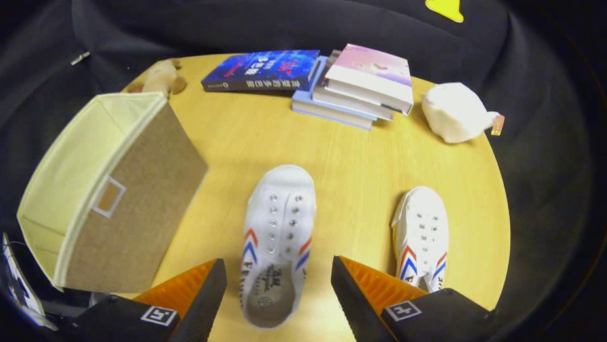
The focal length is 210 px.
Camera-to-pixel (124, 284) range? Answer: Approx. 6.1 inches
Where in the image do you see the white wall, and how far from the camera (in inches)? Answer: No white wall in this image
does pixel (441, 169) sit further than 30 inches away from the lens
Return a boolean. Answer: False
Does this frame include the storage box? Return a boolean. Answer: True
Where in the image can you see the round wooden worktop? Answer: (352, 162)
